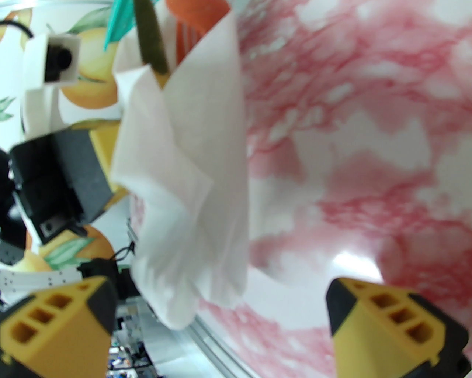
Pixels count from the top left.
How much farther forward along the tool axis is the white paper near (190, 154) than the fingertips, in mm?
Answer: 55 mm
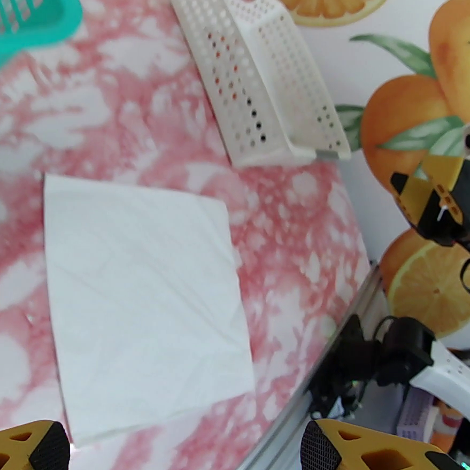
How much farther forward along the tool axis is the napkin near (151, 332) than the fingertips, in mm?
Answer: 172 mm
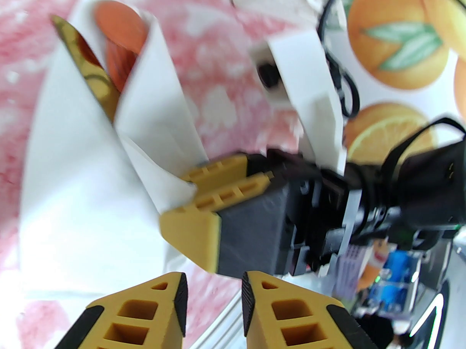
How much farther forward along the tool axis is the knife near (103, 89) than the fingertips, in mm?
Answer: 87 mm
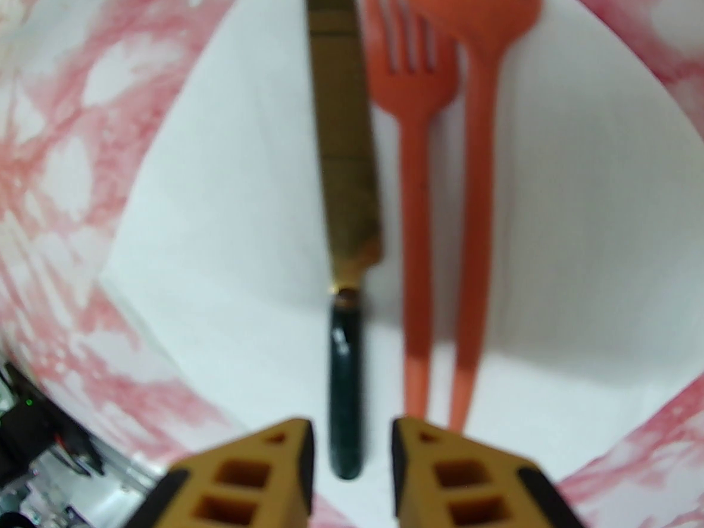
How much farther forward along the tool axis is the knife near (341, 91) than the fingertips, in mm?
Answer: 48 mm
